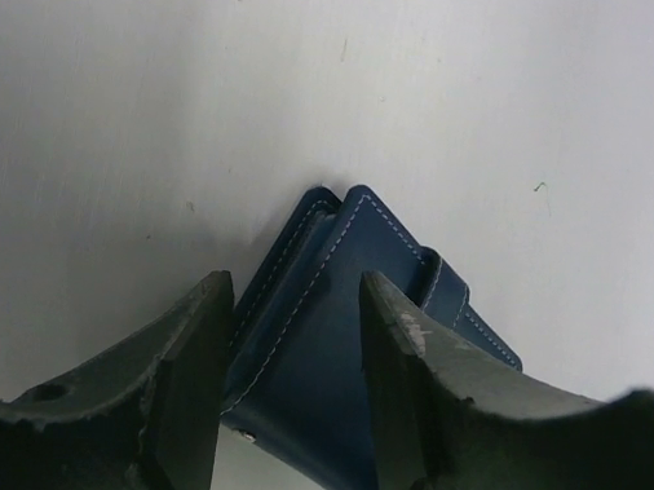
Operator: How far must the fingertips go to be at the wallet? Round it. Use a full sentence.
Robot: The Euclidean distance from the gripper fingertips to the wallet is 3 cm.
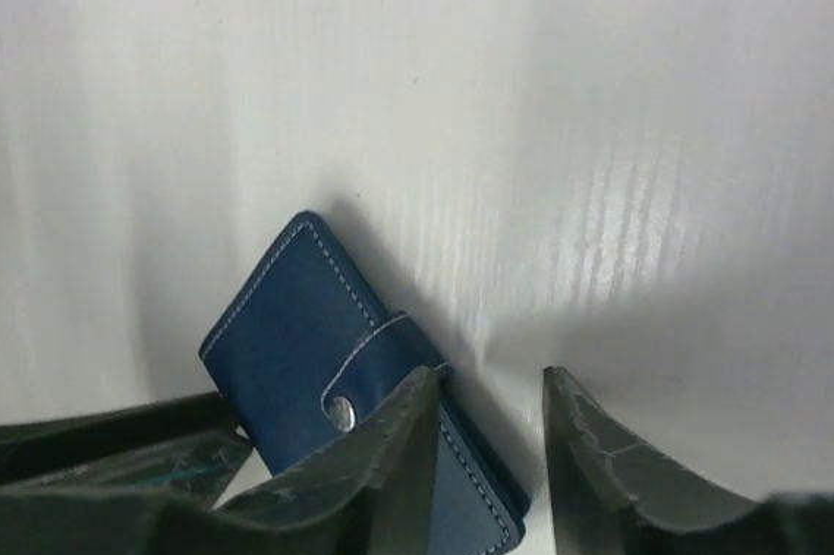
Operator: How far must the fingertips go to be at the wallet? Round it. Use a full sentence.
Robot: The Euclidean distance from the gripper fingertips to the wallet is 6 cm.
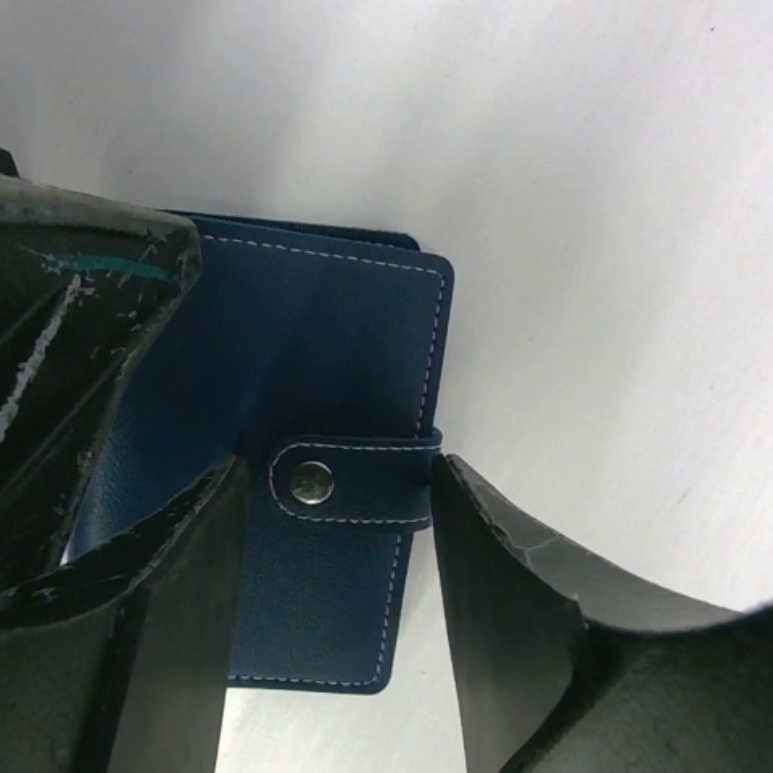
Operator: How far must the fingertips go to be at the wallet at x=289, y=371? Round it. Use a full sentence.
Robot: The Euclidean distance from the gripper fingertips to the wallet at x=289, y=371 is 2 cm.
